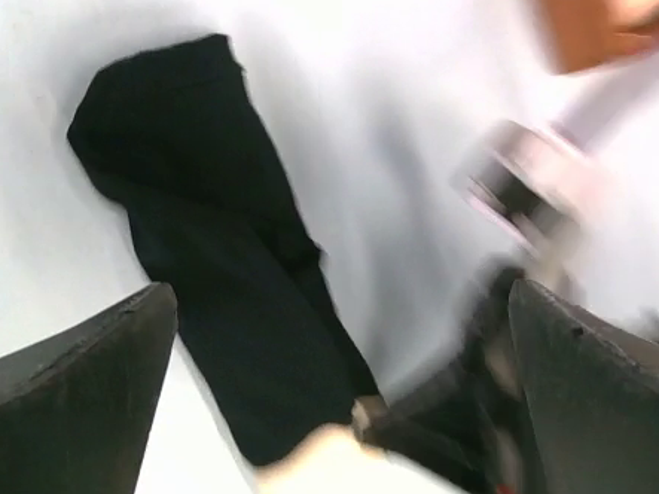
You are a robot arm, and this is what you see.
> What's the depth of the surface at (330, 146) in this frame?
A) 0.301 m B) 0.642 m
A
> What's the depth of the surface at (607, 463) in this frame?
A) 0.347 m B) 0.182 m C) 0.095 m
C
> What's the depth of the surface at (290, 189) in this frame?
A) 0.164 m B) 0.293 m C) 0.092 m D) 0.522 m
B
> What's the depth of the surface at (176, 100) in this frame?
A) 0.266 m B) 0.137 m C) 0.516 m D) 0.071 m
A
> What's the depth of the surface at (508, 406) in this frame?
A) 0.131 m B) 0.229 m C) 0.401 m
B
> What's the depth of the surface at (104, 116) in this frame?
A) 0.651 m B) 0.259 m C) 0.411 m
B
